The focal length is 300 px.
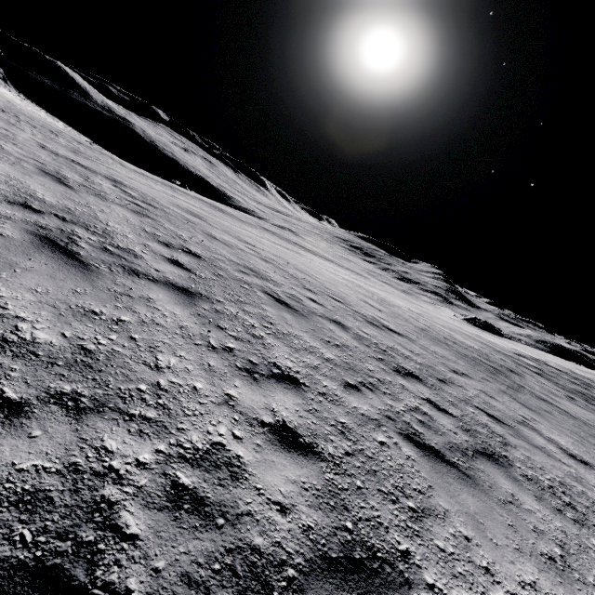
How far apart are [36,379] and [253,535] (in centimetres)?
194

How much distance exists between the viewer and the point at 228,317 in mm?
4816

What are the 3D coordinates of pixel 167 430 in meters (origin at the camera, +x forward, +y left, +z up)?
(2.40, 1.05, -1.08)

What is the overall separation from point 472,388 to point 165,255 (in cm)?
888

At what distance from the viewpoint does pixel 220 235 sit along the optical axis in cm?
1083

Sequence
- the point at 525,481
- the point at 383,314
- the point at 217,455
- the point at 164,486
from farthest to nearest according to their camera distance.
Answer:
the point at 383,314 > the point at 525,481 > the point at 217,455 > the point at 164,486

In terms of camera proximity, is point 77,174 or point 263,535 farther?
point 77,174

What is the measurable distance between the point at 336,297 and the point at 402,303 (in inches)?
627

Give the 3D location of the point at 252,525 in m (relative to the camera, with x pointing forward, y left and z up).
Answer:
(2.07, 0.31, -1.59)

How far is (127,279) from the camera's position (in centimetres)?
426

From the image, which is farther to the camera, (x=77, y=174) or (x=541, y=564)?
(x=77, y=174)

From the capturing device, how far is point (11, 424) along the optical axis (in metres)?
1.88

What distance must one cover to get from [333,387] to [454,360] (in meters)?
8.52

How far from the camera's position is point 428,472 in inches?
146

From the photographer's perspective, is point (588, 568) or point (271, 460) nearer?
point (271, 460)

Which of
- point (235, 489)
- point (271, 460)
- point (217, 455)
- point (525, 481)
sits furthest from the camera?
point (525, 481)

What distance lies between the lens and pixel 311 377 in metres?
4.40

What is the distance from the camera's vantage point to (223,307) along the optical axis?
507 cm

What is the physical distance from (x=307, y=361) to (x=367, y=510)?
236 centimetres

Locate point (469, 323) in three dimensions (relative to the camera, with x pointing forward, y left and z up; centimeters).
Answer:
(6569, -3808, -565)

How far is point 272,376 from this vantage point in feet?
12.8

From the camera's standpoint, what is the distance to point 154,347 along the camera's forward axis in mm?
3244

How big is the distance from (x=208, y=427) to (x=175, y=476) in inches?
21.9
